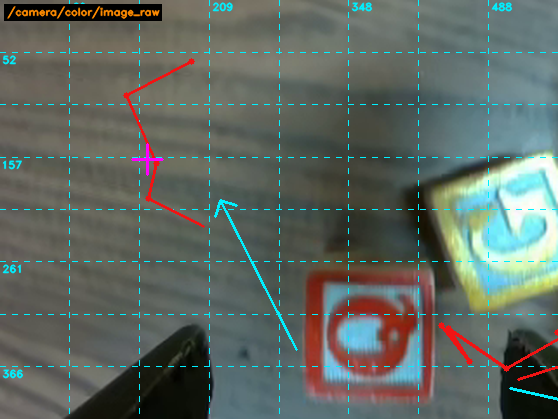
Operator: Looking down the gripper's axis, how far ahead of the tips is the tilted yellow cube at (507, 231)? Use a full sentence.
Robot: The gripper's remaining advance to be level with the tilted yellow cube at (507, 231) is 1.4 inches.
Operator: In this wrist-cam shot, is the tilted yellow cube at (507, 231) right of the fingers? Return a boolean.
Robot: True
